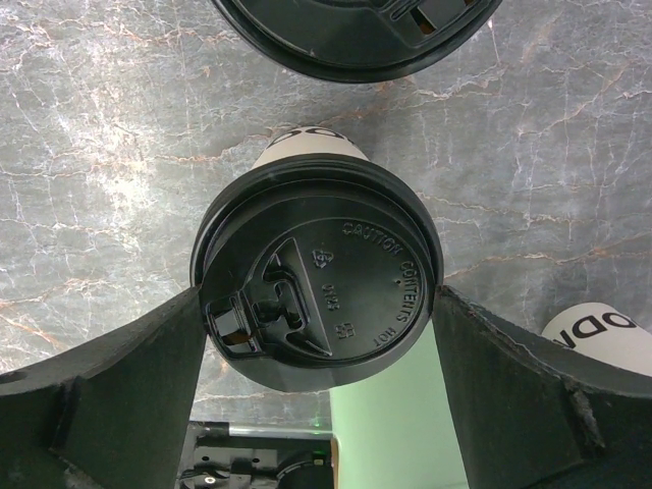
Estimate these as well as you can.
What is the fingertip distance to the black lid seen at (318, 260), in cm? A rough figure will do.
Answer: Around 2 cm to the black lid seen at (318, 260).
